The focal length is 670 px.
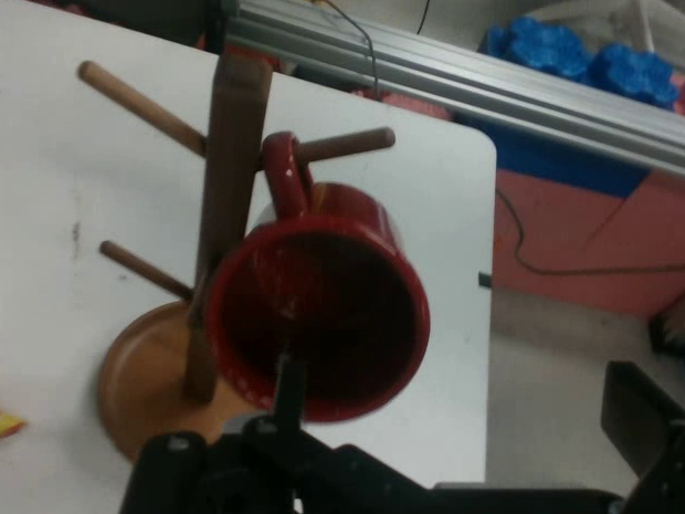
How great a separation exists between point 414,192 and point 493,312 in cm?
69.6

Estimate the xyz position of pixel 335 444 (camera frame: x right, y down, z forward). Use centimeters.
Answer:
(-0.5, 14.4, 51.2)

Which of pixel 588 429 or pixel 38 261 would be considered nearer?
pixel 38 261

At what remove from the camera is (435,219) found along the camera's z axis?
67.2 cm

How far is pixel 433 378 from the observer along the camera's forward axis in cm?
56.5

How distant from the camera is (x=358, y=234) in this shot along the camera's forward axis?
0.900 ft

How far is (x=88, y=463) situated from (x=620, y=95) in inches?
36.51

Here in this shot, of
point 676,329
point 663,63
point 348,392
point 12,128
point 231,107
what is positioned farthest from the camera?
point 676,329

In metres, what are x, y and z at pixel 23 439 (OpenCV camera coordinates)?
(-0.219, 0.126, 0.464)

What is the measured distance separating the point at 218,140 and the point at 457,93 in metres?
0.730

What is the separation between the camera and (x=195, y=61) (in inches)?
28.51

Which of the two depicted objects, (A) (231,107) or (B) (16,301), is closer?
(A) (231,107)

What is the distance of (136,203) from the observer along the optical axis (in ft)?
1.973

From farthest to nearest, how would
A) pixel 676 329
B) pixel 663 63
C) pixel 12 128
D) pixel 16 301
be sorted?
1. pixel 676 329
2. pixel 663 63
3. pixel 12 128
4. pixel 16 301

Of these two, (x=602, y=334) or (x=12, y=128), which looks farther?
(x=602, y=334)

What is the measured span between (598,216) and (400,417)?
2.655 ft

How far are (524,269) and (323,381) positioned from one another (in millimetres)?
1058

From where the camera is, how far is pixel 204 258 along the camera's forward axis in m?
0.344

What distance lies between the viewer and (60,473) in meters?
0.457

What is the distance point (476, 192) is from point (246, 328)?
42.1cm

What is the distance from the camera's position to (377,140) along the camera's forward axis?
0.942 ft

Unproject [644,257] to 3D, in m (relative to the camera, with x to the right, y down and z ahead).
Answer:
(0.580, 0.000, 1.297)

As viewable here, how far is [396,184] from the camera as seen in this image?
68.7 cm
